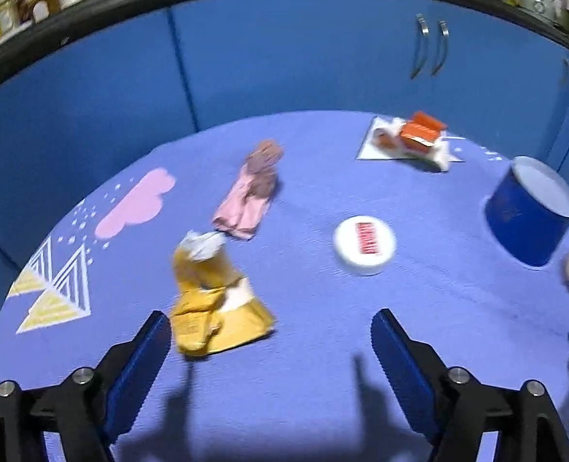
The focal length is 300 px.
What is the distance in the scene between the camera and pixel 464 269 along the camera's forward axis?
179 mm

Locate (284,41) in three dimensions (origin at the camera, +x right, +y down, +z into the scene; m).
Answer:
(0.002, -0.225, 0.305)

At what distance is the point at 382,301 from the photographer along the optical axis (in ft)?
0.552

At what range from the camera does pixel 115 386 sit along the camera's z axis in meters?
0.066

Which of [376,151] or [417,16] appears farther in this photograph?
[417,16]

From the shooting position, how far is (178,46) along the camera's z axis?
0.268 m

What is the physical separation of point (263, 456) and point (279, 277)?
0.105m

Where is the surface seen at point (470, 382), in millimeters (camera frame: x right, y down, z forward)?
(56, 44, 67)

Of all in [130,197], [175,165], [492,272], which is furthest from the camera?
[175,165]

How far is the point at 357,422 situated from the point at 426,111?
0.526 meters

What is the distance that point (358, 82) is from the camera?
382mm

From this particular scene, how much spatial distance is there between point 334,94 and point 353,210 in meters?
0.244

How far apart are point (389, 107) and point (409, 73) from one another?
0.069 meters

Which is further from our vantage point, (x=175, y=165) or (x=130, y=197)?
(x=175, y=165)

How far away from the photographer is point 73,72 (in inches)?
8.88

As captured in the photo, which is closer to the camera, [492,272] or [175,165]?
[492,272]

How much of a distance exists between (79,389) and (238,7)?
0.348 metres

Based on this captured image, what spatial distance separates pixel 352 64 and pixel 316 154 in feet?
0.647

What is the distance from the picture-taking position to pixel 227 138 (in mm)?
285

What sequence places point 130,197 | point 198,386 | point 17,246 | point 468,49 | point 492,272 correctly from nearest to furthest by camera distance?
point 198,386
point 492,272
point 130,197
point 17,246
point 468,49

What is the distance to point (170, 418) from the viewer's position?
0.125 m

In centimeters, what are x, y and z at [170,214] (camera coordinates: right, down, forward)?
(-8.8, -1.4, 22.0)

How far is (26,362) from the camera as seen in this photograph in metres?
0.133
